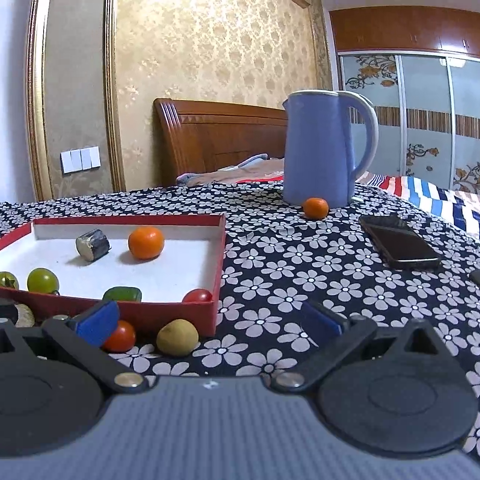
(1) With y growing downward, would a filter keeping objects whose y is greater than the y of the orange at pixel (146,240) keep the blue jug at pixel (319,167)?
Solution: no
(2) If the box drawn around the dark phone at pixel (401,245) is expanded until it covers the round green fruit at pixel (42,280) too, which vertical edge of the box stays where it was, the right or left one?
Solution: right
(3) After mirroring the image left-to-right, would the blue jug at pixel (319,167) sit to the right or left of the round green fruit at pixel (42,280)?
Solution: left
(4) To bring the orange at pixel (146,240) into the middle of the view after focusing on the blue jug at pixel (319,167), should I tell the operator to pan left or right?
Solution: left
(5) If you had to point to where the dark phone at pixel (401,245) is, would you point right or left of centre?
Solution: right
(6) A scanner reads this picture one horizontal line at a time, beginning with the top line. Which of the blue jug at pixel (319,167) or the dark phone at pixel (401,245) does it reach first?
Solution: the blue jug
